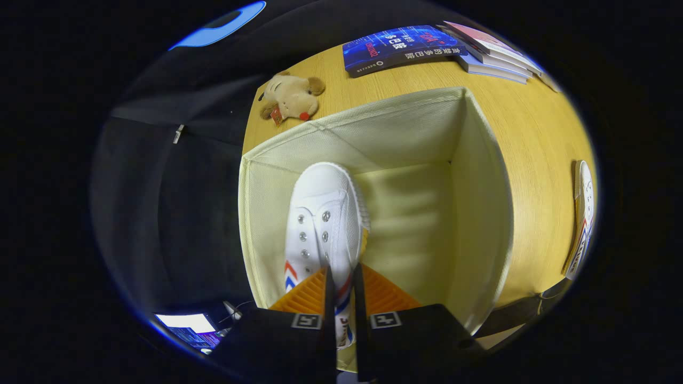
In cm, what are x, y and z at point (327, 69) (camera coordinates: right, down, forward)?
(-5.0, -39.4, 33.5)

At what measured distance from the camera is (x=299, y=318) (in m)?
0.060

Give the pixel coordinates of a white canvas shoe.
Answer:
(323, 223)

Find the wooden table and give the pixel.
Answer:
(534,133)

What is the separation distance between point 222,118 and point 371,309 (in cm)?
103.4

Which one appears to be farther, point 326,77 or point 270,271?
point 326,77

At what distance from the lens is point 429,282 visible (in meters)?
0.223

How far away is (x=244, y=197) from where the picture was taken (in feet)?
0.493

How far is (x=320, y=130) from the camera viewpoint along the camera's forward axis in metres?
0.114

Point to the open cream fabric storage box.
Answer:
(481, 213)

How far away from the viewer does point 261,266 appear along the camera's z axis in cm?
15.4

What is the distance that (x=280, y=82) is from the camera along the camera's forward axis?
0.318 metres

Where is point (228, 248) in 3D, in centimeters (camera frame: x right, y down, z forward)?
(-57.3, 27.8, 68.1)

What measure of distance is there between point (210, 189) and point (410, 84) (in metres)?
0.884

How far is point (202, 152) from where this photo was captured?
0.609 m

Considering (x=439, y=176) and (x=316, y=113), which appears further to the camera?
(x=316, y=113)

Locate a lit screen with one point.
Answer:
(187,327)

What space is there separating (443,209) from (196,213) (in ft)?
2.943

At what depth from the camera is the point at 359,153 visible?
170mm

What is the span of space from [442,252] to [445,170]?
0.133 meters

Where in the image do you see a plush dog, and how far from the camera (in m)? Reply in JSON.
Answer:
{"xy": [290, 96], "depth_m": 0.299}
